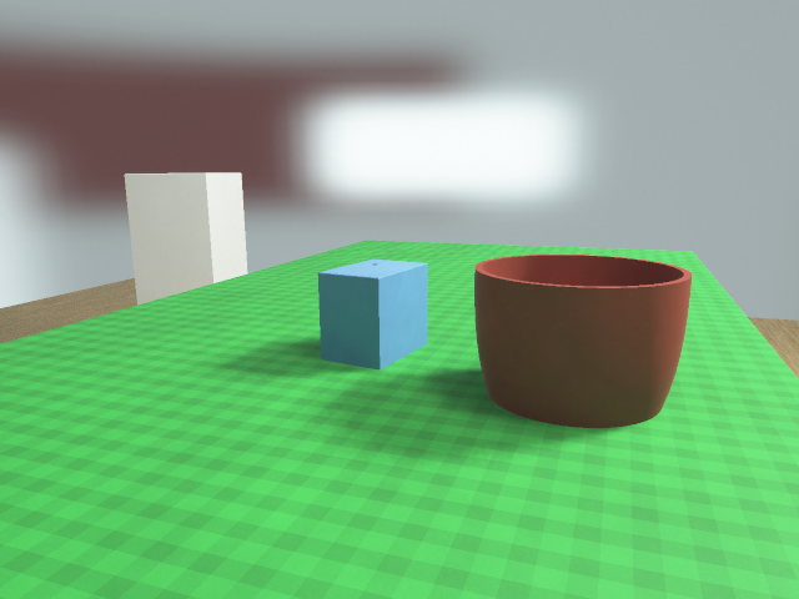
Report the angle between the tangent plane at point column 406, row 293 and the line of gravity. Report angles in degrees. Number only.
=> 0
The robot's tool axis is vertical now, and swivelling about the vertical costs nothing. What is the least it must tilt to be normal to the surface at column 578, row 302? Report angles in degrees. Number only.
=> 90
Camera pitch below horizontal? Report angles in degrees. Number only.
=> 12
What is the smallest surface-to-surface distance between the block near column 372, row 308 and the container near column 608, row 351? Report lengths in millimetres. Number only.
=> 61
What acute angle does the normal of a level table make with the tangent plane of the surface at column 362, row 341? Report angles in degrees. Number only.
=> 0
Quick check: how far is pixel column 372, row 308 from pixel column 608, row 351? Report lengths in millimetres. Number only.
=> 152
